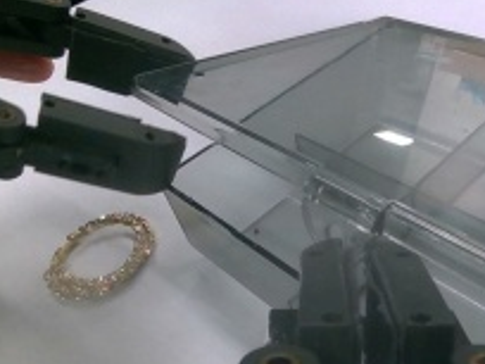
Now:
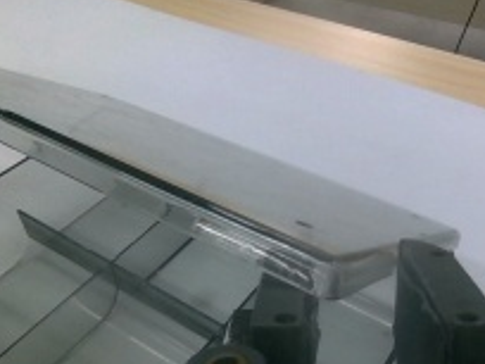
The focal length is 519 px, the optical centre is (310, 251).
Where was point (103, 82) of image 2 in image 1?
[338, 20]
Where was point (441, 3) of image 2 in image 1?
out of view
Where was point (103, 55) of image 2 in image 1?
out of view
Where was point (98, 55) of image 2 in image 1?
out of view
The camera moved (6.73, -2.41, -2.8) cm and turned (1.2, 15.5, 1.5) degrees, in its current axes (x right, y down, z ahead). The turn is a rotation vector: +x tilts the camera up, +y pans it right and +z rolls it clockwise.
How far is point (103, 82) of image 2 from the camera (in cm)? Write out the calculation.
Same point in image 1: (338, 20)
Lens distortion: small
Without the rotation = (338, 20) rotated by (-1.2, -15.5, -1.5) degrees = (190, 29)
Shift in x = 190 - 103 = 87 px
Pixels from centre = 190 - 310 = -120 px
Depth = (focal length * move right - pixels from centre * move ahead) / shift = (519 * 6.73 - (-120) * (-2.8)) / 87 = (3492.87 - 336) / 87 = 3156.87 / 87 = 36.3 cm
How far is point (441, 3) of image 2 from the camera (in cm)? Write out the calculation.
Same point in image 1: out of view, so can't triangulate
Depth: about 136.8 cm
